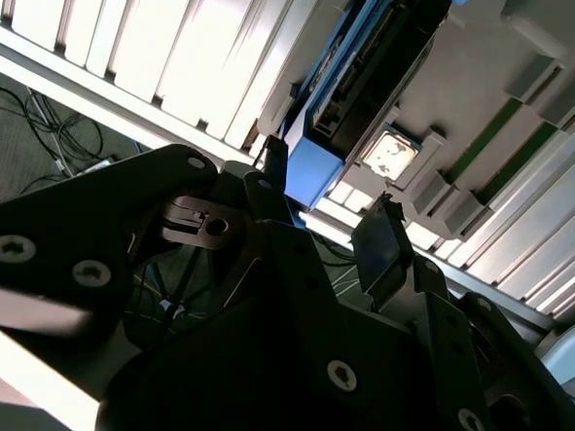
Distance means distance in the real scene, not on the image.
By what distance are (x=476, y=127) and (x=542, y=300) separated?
21.0 cm

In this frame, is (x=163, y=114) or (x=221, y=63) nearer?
(x=221, y=63)

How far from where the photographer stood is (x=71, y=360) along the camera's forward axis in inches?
2.44

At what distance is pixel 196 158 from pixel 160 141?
0.773ft

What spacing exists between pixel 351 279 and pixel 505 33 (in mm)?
1242

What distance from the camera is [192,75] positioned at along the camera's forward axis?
29.8cm

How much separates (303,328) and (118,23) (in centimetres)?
29.6

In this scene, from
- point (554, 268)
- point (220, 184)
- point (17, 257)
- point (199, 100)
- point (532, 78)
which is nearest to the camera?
point (17, 257)

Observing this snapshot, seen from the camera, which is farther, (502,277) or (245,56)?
(502,277)

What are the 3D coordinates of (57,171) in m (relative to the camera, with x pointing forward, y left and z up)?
(1.273, 0.757, 0.144)

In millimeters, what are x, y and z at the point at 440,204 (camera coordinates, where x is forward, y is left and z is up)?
(309, -124, 9)

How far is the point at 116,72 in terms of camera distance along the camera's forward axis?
0.991 ft

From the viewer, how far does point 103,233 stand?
7.2 centimetres

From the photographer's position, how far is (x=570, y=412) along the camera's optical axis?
87 mm

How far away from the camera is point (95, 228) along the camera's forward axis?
0.073 metres

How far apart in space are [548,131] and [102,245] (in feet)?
1.063

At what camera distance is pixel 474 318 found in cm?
11.2

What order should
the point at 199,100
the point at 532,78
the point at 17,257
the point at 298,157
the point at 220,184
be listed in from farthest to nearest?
1. the point at 199,100
2. the point at 532,78
3. the point at 298,157
4. the point at 220,184
5. the point at 17,257

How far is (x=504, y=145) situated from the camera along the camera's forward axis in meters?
0.301

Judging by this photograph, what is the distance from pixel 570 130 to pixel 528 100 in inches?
1.57

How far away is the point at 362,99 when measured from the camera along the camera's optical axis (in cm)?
14.9

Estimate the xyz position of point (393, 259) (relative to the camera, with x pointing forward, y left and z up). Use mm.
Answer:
(127, -35, -15)

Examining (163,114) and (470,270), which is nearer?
(163,114)
